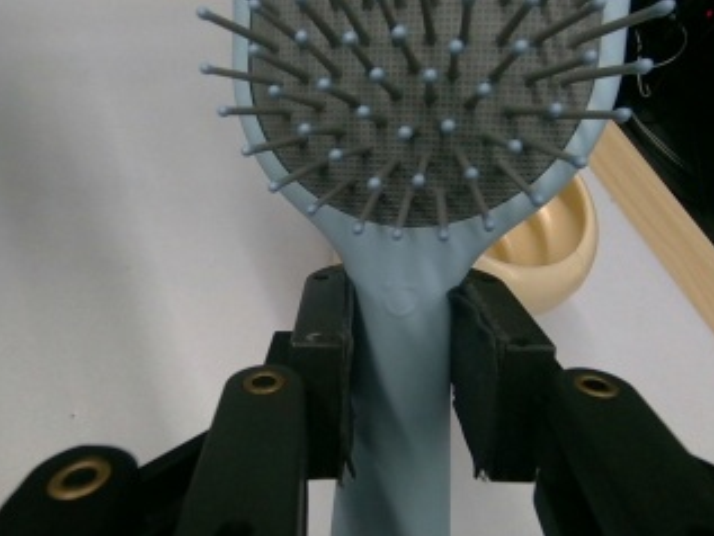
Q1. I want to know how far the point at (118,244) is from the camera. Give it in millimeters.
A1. roughly 247 millimeters

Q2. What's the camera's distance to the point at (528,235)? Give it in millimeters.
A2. roughly 240 millimeters

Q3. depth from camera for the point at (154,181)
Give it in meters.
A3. roughly 0.269 meters

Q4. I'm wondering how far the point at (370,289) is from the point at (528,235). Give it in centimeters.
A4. roughly 17.2 centimeters

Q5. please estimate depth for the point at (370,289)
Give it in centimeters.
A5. roughly 8.9 centimeters

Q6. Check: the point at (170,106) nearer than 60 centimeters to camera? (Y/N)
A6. Y

